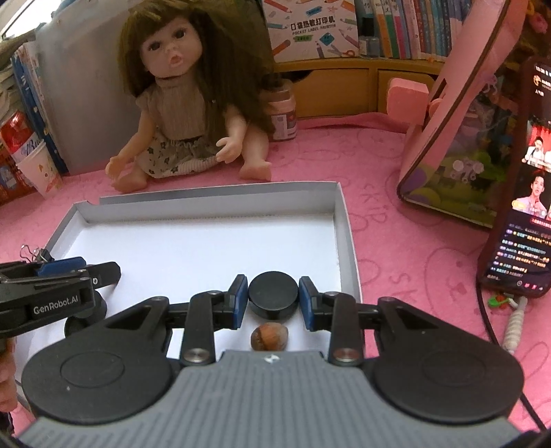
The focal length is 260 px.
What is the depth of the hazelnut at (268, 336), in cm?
15.1
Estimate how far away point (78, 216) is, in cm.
24.9
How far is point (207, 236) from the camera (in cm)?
22.0
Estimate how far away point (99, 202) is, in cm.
24.2
